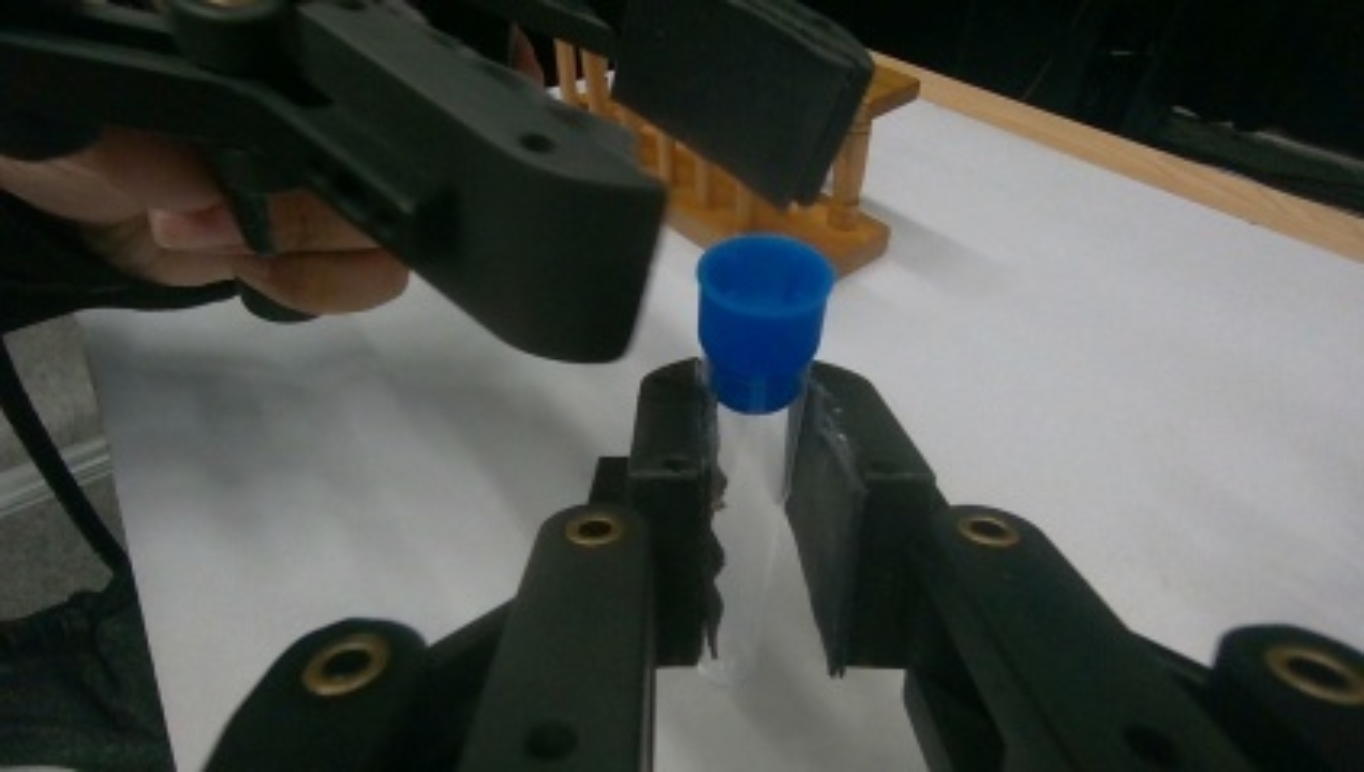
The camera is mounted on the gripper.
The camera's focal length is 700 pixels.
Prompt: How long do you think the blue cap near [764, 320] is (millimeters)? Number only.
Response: 20

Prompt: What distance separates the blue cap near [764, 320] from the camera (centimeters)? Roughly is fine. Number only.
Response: 7

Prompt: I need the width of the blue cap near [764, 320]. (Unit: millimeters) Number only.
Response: 13

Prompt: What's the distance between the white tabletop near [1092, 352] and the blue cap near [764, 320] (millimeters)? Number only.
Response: 278

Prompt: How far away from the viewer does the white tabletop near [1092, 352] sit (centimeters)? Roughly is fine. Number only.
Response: 29

